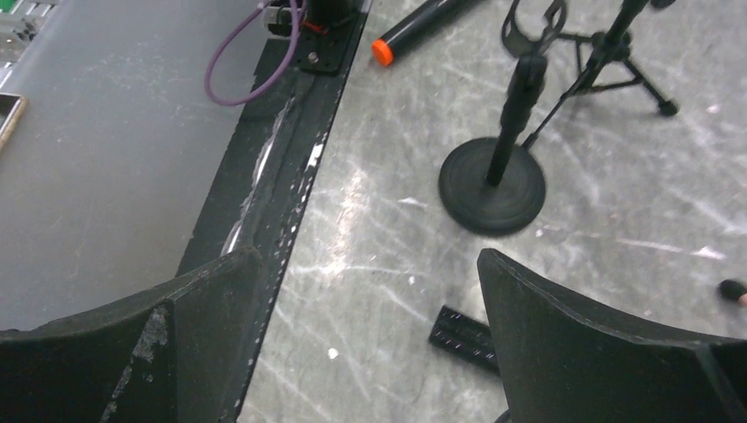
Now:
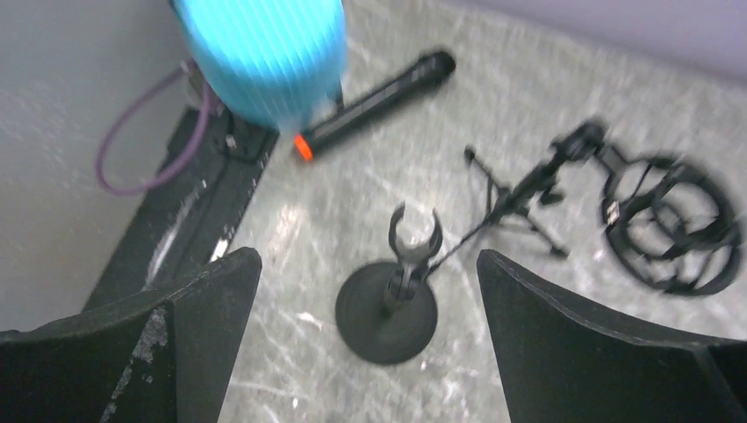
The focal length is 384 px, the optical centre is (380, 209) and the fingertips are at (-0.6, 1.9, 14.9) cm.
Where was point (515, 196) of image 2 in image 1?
[614, 32]
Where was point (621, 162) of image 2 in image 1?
out of view
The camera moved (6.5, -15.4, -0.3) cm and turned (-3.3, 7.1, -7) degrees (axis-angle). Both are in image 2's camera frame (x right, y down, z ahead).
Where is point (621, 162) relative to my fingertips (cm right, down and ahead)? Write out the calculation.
Match in image 1: out of view, so can't triangulate
Depth ~ 25.9 cm
Right of the camera ~ 16.5 cm
Down from the camera ~ -3.2 cm
Offset = (right, down, depth) - fingertips = (16.5, -3.2, 25.9) - (-0.6, 1.9, 14.9) = (17.1, -5.1, 11.0) cm
Between the fingers? no
